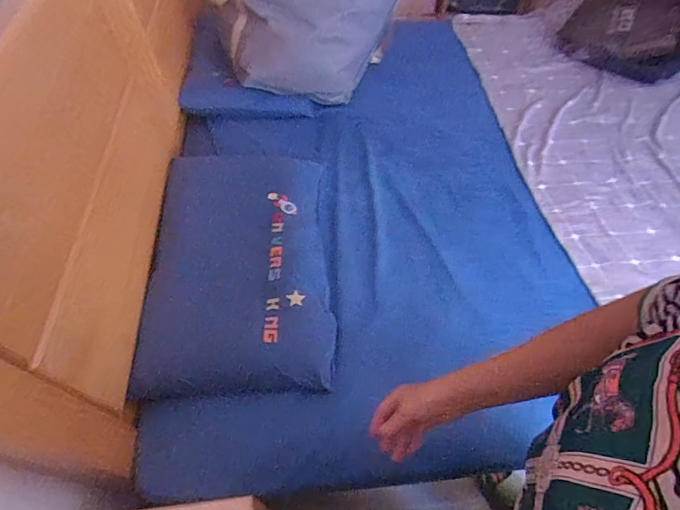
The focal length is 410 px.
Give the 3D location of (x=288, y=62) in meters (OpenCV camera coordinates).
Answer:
(-0.161, -0.605, 1.287)

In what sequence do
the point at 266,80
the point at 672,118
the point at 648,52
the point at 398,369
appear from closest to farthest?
the point at 398,369 < the point at 266,80 < the point at 672,118 < the point at 648,52

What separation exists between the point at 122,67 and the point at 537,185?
3.858 ft

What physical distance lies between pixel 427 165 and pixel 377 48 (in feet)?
1.730

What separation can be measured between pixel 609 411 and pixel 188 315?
78.8 centimetres

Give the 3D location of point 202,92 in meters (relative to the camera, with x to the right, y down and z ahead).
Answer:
(-0.437, -0.519, 1.306)

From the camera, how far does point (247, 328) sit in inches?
34.38

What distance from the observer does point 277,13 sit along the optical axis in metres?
1.221

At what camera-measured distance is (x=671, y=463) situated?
0.230m

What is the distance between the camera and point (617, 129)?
1.434m

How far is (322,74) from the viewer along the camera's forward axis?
1.344m

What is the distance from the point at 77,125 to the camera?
95.2 cm

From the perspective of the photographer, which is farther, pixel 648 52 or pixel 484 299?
pixel 648 52

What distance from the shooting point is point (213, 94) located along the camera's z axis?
1319mm

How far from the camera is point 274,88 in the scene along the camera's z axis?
1.341 meters

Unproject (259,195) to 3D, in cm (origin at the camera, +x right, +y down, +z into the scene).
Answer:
(-23.0, -16.7, 116.2)

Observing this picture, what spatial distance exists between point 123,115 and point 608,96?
164.5 cm

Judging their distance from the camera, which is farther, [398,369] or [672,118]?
[672,118]

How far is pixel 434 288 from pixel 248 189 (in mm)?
585

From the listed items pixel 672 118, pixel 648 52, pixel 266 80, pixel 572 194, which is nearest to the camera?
pixel 572 194

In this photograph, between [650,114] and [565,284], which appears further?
[650,114]

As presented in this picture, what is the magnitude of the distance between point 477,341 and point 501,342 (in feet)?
0.181

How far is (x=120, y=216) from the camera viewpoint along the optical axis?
38.53 inches
